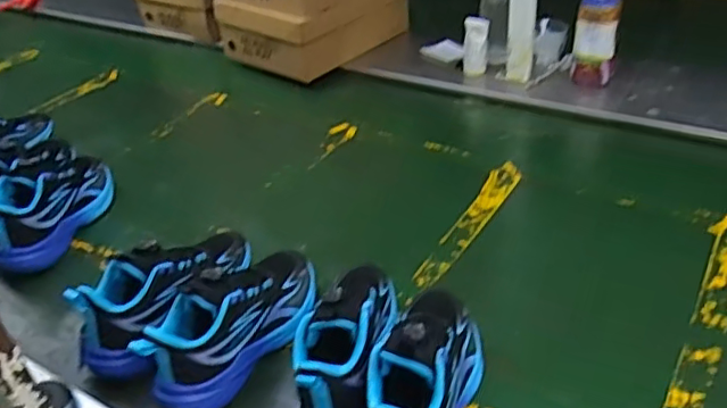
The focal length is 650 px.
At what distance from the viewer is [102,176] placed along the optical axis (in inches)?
38.60

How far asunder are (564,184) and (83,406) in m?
0.85

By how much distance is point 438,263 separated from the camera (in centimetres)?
80.4

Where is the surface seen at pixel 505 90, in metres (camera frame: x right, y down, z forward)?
(0.256, -0.205, 1.166)

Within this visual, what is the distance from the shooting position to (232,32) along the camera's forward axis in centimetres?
131.6

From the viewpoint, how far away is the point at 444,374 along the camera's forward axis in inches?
21.67

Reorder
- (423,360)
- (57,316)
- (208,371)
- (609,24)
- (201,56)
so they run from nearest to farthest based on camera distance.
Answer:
1. (423,360)
2. (208,371)
3. (57,316)
4. (609,24)
5. (201,56)

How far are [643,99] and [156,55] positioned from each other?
1.05 m

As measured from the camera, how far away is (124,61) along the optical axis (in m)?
1.50

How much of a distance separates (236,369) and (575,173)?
0.73 m

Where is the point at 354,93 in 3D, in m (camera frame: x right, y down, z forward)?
(-0.017, -0.214, 1.261)

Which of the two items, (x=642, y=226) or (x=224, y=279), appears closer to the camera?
(x=224, y=279)

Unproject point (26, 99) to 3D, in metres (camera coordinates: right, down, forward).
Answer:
(-0.761, -0.237, 1.478)

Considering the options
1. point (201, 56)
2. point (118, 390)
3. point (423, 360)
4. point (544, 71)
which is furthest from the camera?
point (201, 56)

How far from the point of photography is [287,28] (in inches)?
46.31

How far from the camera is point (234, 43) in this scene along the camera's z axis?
52.09 inches

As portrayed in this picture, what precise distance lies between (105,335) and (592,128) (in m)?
0.83

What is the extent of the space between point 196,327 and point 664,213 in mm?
619

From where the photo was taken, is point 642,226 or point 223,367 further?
point 642,226

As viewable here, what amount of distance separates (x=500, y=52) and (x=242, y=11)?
1.646 ft

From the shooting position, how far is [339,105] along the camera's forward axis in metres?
1.26

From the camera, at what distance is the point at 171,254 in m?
0.74

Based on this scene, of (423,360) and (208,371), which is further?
(208,371)
